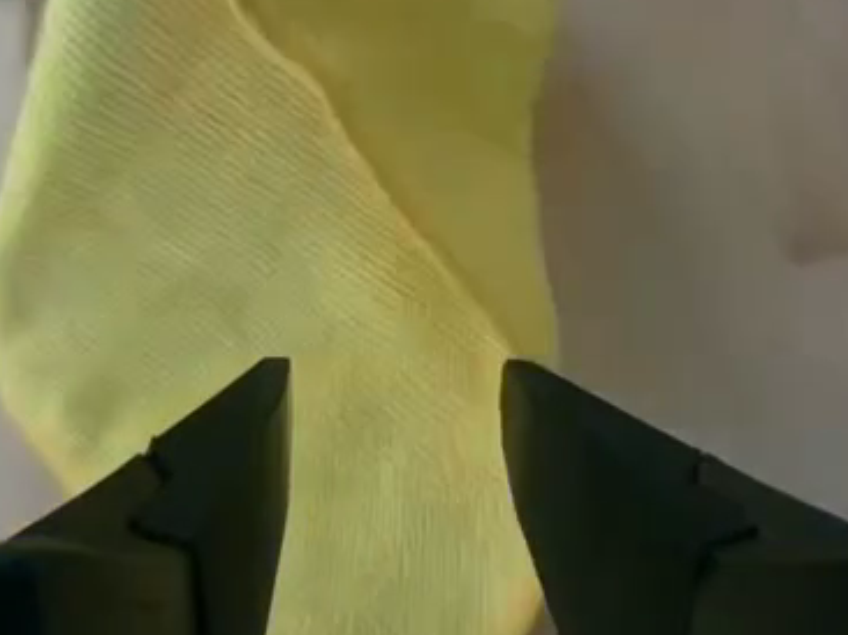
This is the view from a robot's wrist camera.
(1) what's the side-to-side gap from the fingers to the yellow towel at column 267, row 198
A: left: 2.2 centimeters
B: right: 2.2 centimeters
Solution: A
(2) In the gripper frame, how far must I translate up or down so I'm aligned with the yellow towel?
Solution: Up: 1.7 centimeters.
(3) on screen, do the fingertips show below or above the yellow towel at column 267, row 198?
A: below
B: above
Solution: A
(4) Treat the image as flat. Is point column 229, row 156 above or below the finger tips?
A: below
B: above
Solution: B
